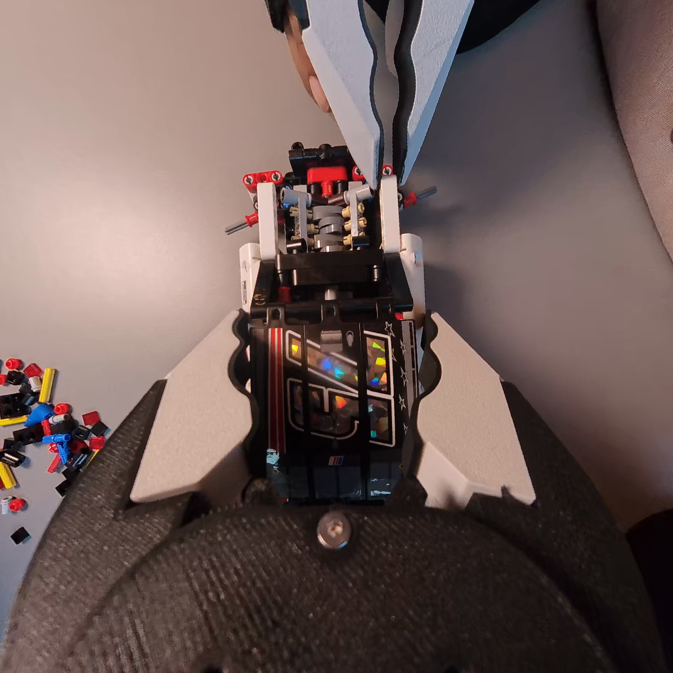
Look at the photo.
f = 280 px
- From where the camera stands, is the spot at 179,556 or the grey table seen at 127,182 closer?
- the spot at 179,556
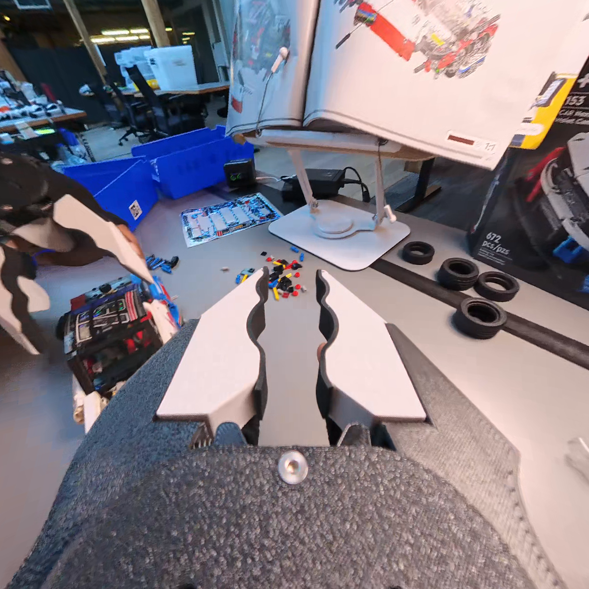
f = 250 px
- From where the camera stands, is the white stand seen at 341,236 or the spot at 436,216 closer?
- the white stand seen at 341,236
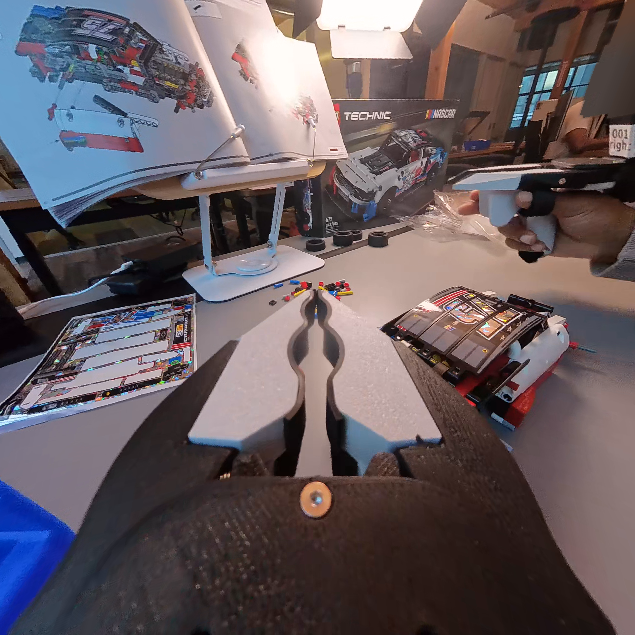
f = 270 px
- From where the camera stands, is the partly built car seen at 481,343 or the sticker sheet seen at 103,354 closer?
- the partly built car
